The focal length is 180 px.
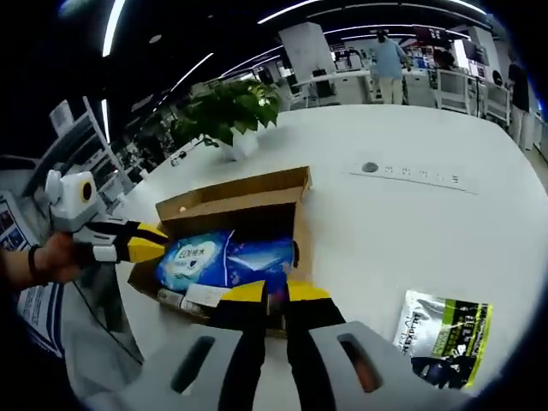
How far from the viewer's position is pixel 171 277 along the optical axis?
10.37 inches

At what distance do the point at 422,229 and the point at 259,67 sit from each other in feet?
20.154

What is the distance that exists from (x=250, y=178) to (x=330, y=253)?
24.2 cm

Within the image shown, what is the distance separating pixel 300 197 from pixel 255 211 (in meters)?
0.064

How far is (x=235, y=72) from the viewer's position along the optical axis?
15.015 ft

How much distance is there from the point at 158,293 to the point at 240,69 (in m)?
6.211

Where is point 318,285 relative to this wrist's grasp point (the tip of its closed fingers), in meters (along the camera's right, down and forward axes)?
(0.047, 0.057, 0.093)

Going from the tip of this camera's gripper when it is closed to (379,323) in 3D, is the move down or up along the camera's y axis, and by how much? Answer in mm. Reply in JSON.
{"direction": "down", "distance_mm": 86}

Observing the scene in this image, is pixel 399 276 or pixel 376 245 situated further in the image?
pixel 376 245

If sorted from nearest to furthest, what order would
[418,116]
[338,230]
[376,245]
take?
[376,245]
[338,230]
[418,116]

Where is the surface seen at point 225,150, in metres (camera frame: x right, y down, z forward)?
(-0.181, -0.194, 0.632)

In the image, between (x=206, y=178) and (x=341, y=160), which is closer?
(x=341, y=160)

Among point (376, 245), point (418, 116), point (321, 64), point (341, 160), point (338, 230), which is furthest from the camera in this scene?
point (321, 64)

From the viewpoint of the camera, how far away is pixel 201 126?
0.514 metres

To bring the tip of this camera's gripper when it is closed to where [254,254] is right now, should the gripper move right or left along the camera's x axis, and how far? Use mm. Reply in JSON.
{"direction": "left", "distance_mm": 38}

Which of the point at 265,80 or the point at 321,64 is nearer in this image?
the point at 321,64

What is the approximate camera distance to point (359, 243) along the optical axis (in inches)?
9.63

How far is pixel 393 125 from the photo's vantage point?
1.556 feet

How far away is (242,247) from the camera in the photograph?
0.253 meters

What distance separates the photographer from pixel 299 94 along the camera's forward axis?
3.929m

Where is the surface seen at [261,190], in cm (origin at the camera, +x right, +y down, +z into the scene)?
(-2.9, -2.7, 40.1)

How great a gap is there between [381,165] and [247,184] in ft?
1.026

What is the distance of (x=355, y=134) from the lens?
0.503 m

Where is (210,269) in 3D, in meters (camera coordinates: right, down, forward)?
(-0.094, 0.098, 0.240)

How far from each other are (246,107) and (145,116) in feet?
19.984

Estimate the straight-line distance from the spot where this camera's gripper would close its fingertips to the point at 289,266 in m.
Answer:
0.067

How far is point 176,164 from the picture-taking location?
1.032 metres
